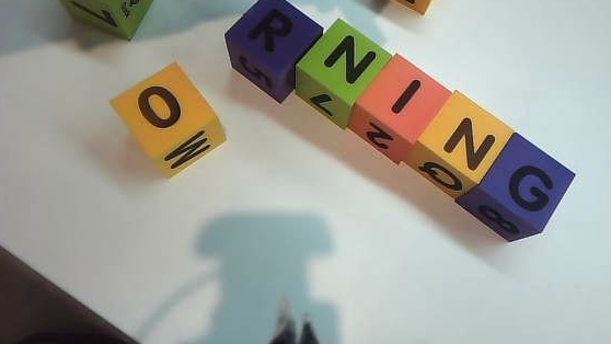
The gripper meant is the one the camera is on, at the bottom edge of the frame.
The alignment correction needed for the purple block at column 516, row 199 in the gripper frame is 115 millimetres to the right and 116 millimetres down.
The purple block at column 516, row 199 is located 252 millimetres from the end effector's fingertips.
